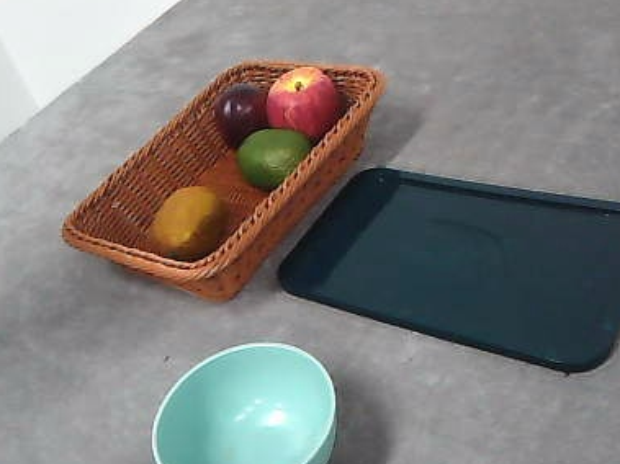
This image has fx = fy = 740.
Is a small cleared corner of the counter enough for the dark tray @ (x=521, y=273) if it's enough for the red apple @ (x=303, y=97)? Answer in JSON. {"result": "no"}
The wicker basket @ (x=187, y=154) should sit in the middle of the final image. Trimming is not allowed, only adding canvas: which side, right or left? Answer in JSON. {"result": "left"}
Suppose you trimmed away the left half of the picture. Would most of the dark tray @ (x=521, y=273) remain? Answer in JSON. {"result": "yes"}
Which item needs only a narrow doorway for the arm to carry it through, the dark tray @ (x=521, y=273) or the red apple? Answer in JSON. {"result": "the red apple"}
